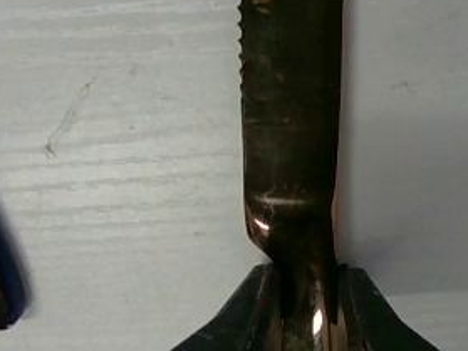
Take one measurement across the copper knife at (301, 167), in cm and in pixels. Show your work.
Real size ≈ 1.8 cm
Endpoints: (243, 167), (335, 167)
Apparent size = 335 - 243 = 92 px
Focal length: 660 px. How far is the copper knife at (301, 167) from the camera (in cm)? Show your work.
Distance = focal length · real size / apparent size = 660 · 1.8 / 92 = 12.9 cm
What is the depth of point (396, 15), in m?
0.120
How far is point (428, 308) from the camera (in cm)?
15.0
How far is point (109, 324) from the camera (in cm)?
15.9
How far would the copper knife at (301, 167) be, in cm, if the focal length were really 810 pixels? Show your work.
Distance = focal length · real size / apparent size = 810 · 1.8 / 92 = 15.8 cm
